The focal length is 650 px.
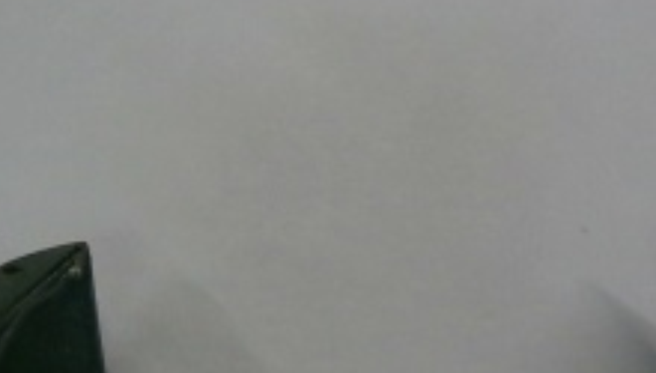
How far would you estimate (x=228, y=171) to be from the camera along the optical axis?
120 millimetres

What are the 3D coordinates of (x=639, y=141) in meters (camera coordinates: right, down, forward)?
(0.061, -0.009, 0.126)

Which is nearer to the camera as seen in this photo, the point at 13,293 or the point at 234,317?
the point at 13,293

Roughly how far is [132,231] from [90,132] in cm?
2.3

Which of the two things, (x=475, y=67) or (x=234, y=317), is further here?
(x=475, y=67)

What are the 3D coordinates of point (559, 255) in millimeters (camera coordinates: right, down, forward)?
(41, 12, 113)

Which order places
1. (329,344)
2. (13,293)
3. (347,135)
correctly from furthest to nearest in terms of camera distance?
1. (347,135)
2. (329,344)
3. (13,293)

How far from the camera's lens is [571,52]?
5.41 inches

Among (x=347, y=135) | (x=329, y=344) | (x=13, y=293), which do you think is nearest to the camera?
(x=13, y=293)

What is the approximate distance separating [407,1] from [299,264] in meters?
0.066

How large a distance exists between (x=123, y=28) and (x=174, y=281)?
5.8 centimetres

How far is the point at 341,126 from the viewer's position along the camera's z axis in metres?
0.126

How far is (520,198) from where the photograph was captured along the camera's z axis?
119 mm

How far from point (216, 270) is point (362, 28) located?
6.1cm

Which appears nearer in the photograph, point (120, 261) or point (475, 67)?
point (120, 261)

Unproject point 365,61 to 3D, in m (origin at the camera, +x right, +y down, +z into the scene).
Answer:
(0.008, -0.025, 0.134)

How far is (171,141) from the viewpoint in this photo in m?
0.123

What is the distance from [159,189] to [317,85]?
0.037 m

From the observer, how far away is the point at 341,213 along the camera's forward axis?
0.381ft

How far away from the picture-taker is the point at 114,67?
0.131 m

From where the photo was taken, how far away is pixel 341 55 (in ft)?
0.442

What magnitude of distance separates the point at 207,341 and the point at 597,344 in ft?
0.212

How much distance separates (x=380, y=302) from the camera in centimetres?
10.8
